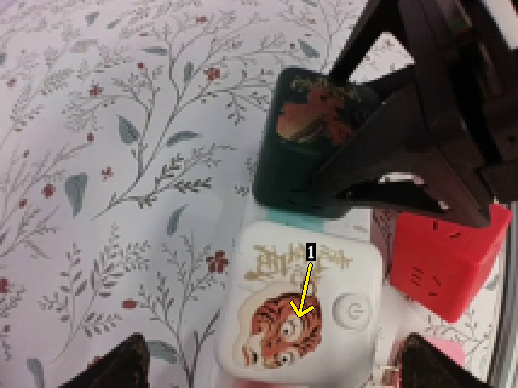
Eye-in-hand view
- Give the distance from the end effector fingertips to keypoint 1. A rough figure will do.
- 18mm
